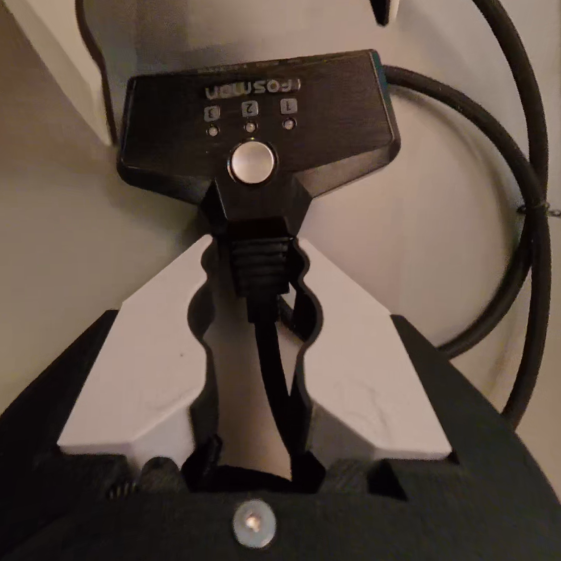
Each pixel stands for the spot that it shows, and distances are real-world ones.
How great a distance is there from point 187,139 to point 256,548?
0.118m

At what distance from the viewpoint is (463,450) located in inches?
2.60

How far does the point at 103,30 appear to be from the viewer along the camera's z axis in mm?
143

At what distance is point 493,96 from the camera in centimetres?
19.8

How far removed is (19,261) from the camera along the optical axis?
0.132 meters

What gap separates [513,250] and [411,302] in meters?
0.066

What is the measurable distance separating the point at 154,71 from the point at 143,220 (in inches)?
2.54

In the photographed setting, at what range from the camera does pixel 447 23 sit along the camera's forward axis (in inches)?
7.55

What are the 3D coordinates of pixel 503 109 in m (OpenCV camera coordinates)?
(0.116, -0.091, 0.199)

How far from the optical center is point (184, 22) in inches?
6.03

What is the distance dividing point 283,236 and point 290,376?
66mm

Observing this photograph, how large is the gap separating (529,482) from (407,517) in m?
0.025

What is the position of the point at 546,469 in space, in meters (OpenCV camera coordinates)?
(0.134, 0.096, 0.197)

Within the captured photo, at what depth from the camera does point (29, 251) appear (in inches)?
5.23

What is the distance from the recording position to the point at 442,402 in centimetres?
7.4

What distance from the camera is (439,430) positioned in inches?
2.71

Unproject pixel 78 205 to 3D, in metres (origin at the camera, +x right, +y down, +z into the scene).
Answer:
(-0.083, -0.030, 0.139)
